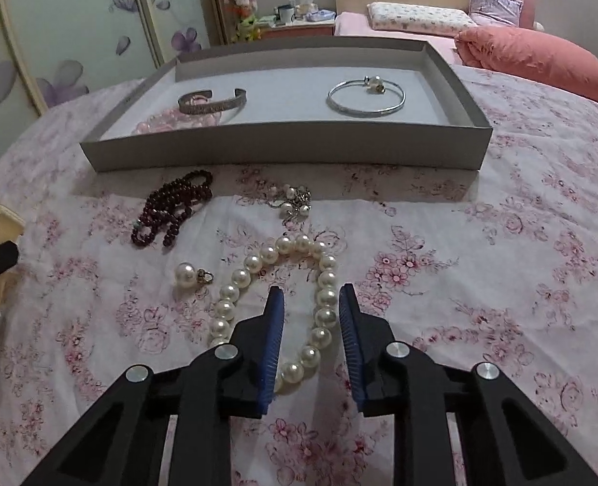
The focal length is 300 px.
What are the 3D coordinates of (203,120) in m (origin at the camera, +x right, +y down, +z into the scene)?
(-0.085, -0.106, 0.236)

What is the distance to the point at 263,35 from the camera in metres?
1.597

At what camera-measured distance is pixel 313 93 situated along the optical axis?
0.263 meters

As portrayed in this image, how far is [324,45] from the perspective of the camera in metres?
0.298

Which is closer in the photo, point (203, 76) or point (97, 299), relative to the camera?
point (97, 299)

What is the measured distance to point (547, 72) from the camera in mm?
657

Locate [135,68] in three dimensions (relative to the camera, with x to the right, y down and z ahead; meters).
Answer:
(-0.831, -0.846, 1.136)

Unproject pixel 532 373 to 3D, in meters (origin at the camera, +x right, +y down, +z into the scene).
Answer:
(0.108, 0.065, 0.098)

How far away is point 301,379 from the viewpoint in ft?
0.387

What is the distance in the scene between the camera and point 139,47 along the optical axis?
1.105 m

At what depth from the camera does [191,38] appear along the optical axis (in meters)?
1.489

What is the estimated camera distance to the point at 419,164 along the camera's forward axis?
18.3 centimetres

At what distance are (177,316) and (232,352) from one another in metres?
0.078

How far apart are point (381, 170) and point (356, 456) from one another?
16.6 cm

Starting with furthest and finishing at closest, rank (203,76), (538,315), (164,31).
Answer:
(164,31) > (203,76) > (538,315)

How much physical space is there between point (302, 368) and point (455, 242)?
10.3cm

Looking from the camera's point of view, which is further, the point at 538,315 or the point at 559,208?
the point at 559,208

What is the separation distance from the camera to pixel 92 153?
211mm

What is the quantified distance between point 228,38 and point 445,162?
2285 millimetres

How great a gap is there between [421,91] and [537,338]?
9.69 inches

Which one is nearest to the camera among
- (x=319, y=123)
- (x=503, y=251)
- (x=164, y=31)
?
(x=503, y=251)

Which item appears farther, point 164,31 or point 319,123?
point 164,31

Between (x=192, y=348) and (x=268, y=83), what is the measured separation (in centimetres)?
27.4
